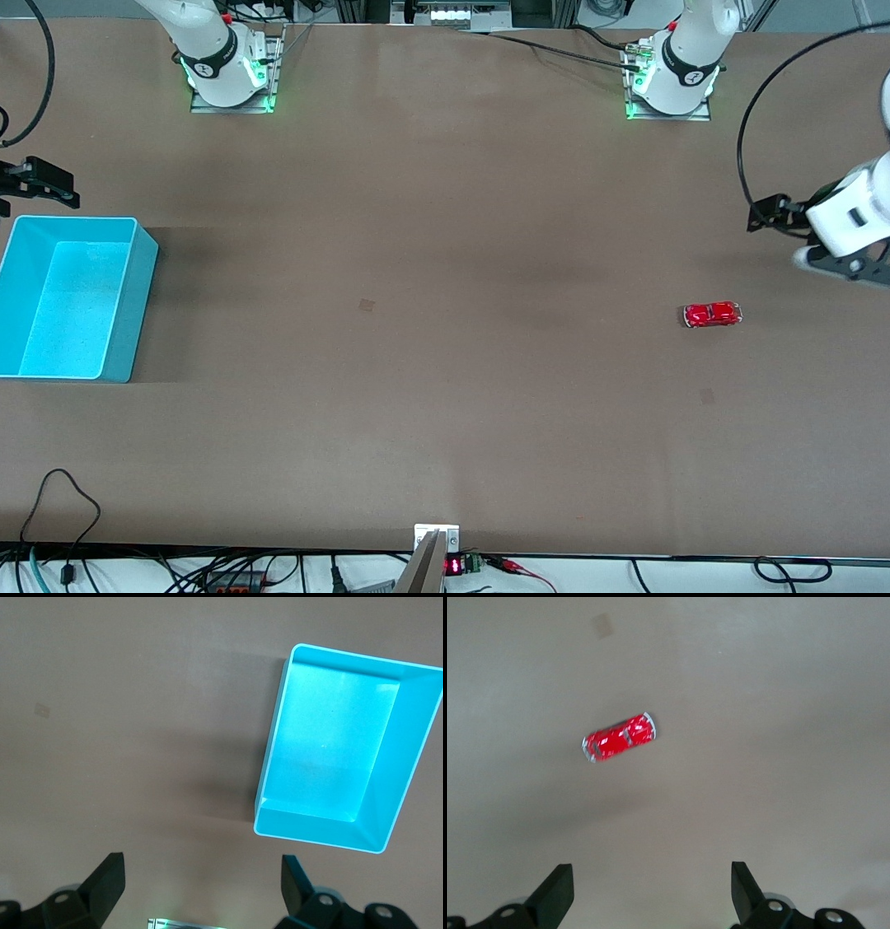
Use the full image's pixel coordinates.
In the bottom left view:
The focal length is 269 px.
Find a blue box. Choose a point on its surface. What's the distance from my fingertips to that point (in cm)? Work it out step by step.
Where the fingertips would meet: pixel (205, 861), depth ≈ 16.4 cm
Blue box: pixel (409, 755), depth ≈ 44.8 cm
Forward = object depth - fingertip depth = 44.8 - 16.4 = 28.4 cm
Right of the fingertips ≈ 32.5 cm
Down from the fingertips ≈ -7.4 cm
Straight-line distance = √(forward² + right² + down²) = √(28.4² + 32.5² + (-7.4)²) = 43.8 cm
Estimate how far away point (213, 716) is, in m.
0.521
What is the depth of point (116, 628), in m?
0.484
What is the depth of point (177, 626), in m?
0.481
